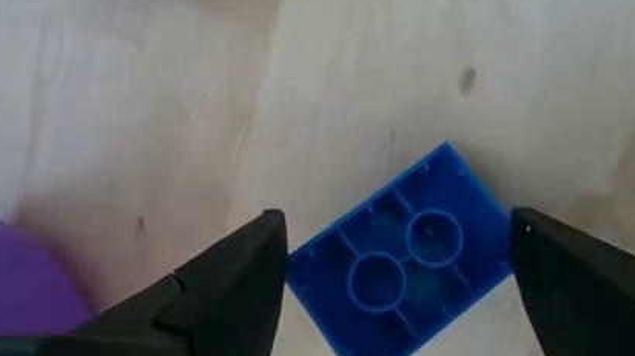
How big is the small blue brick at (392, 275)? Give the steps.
Physical size ≈ 4.5 cm
Edge pixels: (321, 327), (496, 200)
Size in pixels = sqrt((496 - 321)^2 + (327 - 200)^2) = 216 px
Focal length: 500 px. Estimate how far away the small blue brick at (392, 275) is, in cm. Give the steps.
Distance = focal length * physical size / size in pixels = 500 * 4.5 / 216 = 10.4 cm
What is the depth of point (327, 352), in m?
0.135
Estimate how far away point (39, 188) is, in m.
0.165
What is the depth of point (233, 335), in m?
0.072
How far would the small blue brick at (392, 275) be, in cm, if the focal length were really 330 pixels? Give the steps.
Distance = focal length * physical size / size in pixels = 330 * 4.5 / 216 = 6.9 cm
